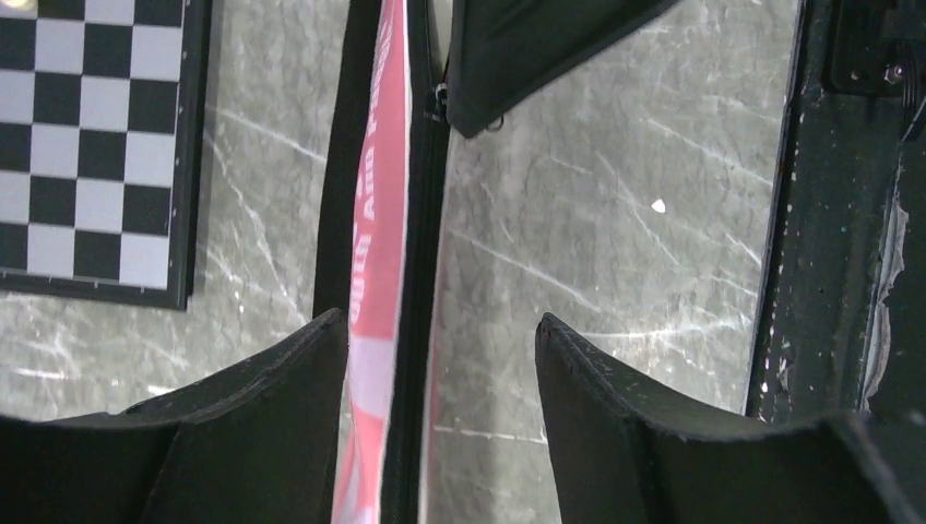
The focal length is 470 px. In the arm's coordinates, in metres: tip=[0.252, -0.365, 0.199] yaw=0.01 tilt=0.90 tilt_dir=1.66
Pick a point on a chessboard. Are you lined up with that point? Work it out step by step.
Chessboard: pixel (101, 57)
Going straight down, the gripper lands at: (479, 291)
Gap right in the image ~ -0.263 m
Gap up in the image ~ 0.161 m
Image right, in the arm's axes = (cos(yaw), sin(yaw)) = (cos(0.01), sin(0.01)) = (1.000, 0.010)
Image up, in the arm's axes = (-sin(yaw), cos(yaw)) = (-0.010, 1.000)
Move = gap right * image right + gap up * image up = -0.263 * (1.000, 0.010) + 0.161 * (-0.010, 1.000) = (-0.265, 0.158) m
Goal = tip + move = (0.252, -0.365) + (-0.265, 0.158) = (-0.013, -0.207) m
Distance to move = sqrt((-0.265)**2 + 0.158**2) = 0.309 m
Lined up (within 0.02 m)? 0.309 >= 0.02, so no
